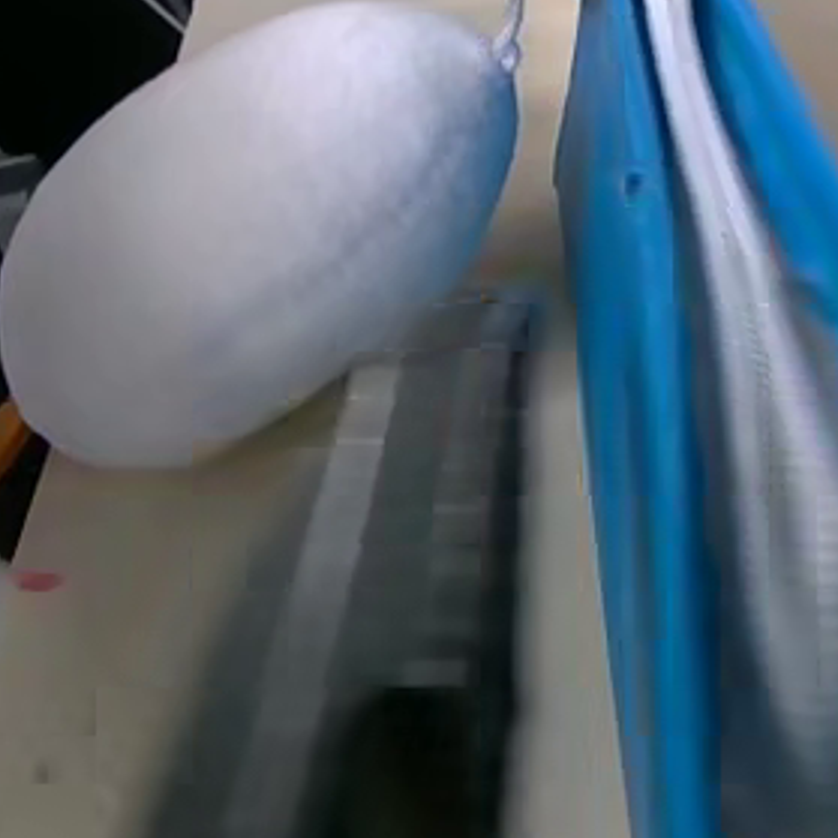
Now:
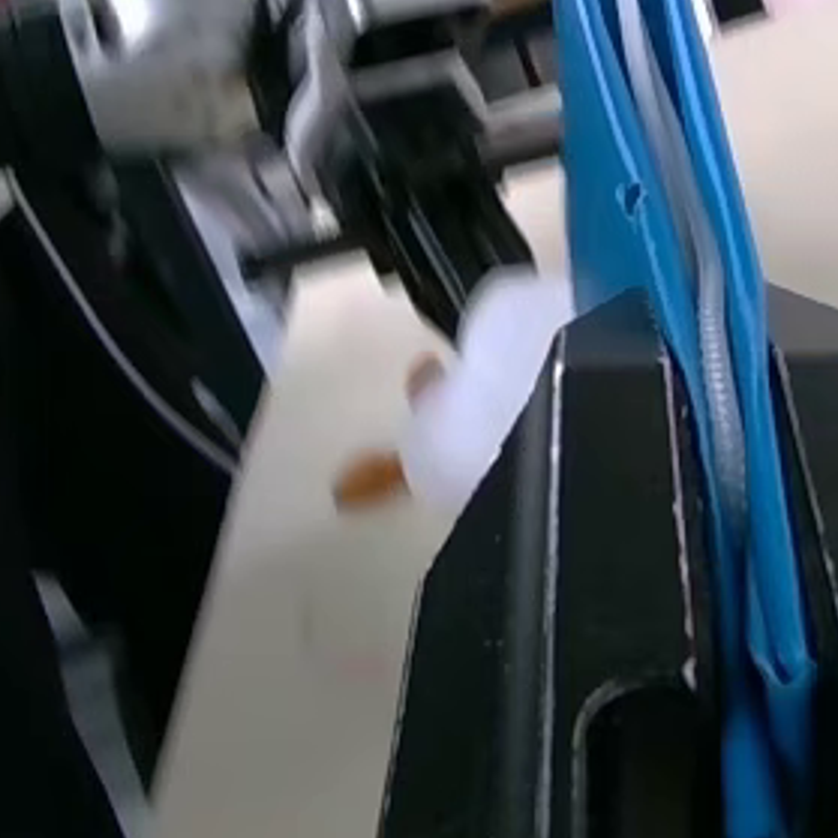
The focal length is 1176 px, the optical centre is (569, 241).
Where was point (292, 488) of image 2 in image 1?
out of view
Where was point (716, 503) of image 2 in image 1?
on the gripper
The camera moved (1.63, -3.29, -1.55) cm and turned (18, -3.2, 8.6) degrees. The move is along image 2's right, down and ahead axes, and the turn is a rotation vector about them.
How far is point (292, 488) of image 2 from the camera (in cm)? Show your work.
In image 1: out of view, so can't triangulate
Estimated depth: about 38.9 cm
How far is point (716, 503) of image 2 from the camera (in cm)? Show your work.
In image 1: it moves with the camera, so can't triangulate
Estimated depth: about 6.7 cm
